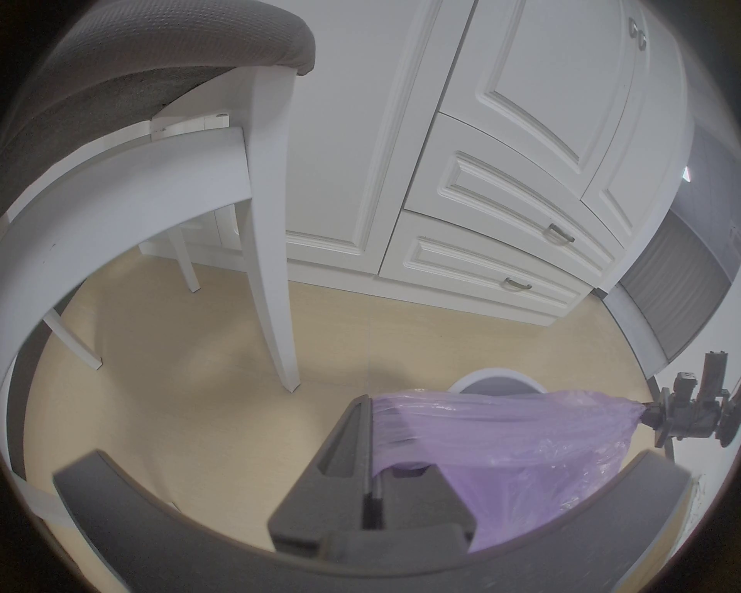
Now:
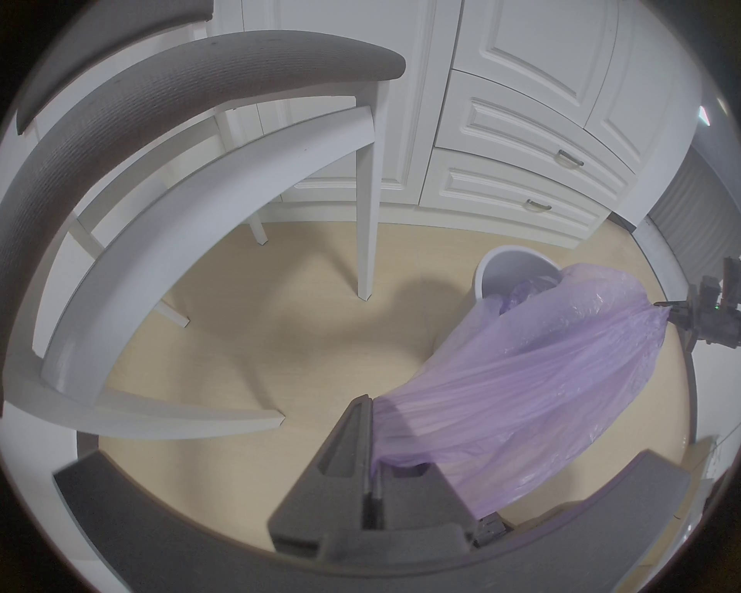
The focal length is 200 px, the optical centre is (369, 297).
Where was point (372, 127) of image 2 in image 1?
[246, 167]
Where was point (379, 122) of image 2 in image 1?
[259, 160]
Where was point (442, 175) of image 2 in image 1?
[409, 244]
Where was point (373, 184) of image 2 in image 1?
[267, 270]
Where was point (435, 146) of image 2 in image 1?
[405, 208]
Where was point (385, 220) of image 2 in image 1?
[336, 285]
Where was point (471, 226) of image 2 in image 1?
[437, 302]
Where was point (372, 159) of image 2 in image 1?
[255, 230]
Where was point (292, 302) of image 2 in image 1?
[204, 377]
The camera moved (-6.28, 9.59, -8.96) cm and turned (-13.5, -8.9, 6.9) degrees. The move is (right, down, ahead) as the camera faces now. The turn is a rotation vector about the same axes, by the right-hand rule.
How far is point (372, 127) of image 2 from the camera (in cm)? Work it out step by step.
Match in image 1: (246, 167)
Lens distortion: too large to triangulate
Depth by eye ~ 16.5 cm
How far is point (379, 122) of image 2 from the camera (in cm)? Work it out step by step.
Match in image 1: (259, 160)
Lens distortion: too large to triangulate
Depth by eye ~ 16.5 cm
